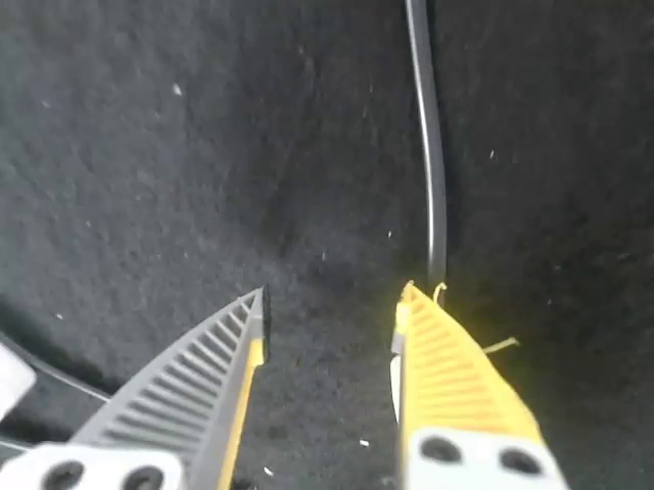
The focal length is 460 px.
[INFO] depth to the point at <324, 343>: 14.9 cm
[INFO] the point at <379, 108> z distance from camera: 12.5 cm
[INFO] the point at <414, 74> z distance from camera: 12.2 cm
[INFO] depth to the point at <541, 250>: 13.7 cm
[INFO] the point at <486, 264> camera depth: 13.9 cm
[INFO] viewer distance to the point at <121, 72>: 12.4 cm
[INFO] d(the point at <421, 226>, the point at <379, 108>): 3.6 cm
